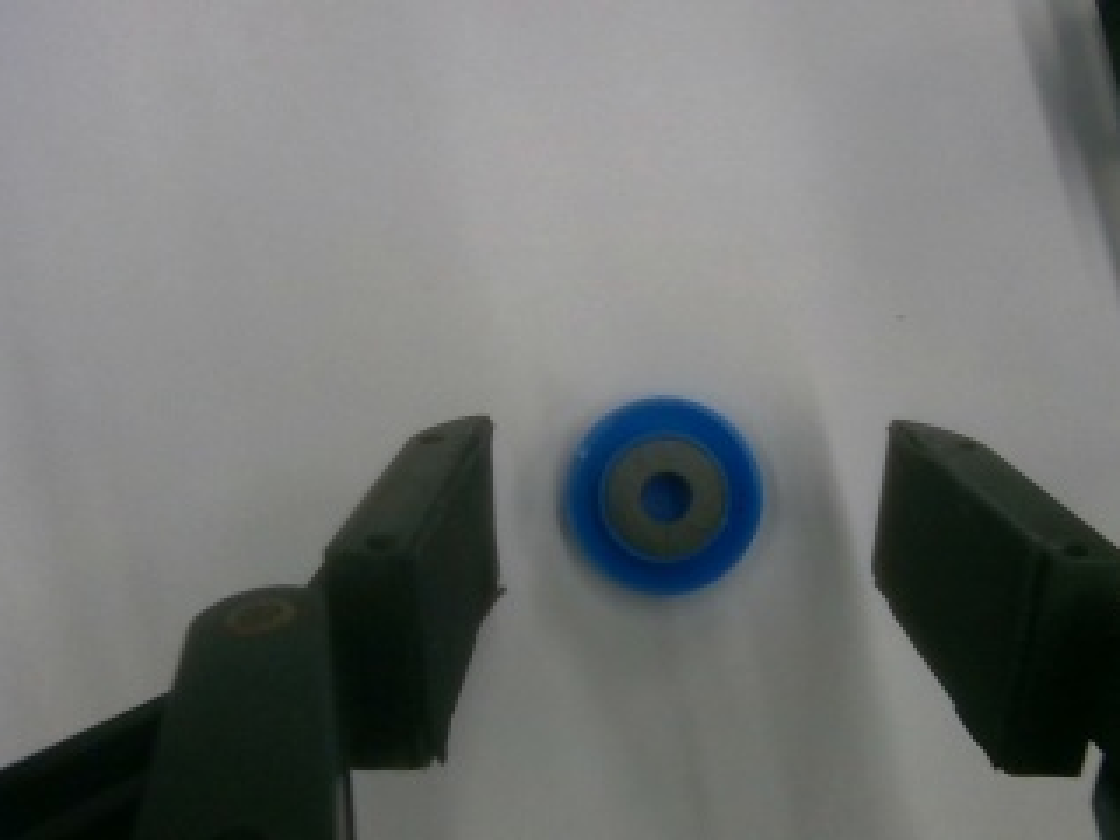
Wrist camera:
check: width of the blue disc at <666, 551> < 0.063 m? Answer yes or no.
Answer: Yes.
